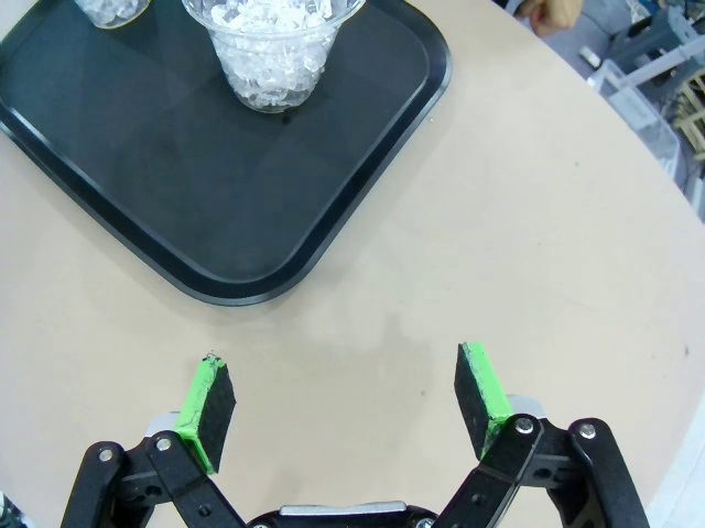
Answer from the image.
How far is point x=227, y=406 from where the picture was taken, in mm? About 133mm.
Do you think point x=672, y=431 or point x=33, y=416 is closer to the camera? Point x=33, y=416.
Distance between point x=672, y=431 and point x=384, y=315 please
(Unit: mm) About 313mm.
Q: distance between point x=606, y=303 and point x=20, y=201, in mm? About 470mm.
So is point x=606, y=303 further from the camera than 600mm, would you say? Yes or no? No.
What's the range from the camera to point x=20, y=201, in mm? About 227mm.
